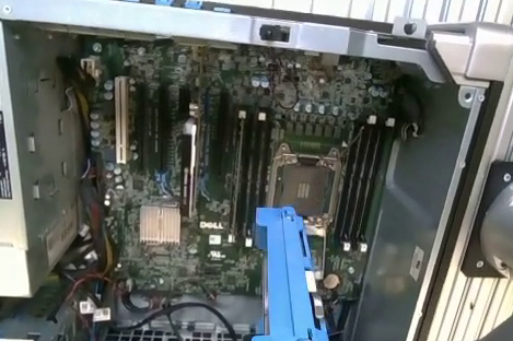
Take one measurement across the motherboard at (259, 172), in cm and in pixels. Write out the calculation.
Actual size ≈ 31.2 cm
Edges: (97, 158), (381, 184)
Size in pixels = sqrt((381 - 97)^2 + (184 - 158)^2) = 285 px
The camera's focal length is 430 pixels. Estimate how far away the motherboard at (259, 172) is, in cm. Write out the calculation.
Depth = focal length * actual size / size in pixels = 430 * 31.2 / 285 = 47.1 cm
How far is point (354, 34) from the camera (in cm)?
29.1
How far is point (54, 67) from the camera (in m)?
0.36
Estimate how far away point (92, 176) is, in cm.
43.0
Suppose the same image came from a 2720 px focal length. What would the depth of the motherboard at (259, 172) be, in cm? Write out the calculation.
Depth = focal length * actual size / size in pixels = 2720 * 31.2 / 285 = 297.8 cm
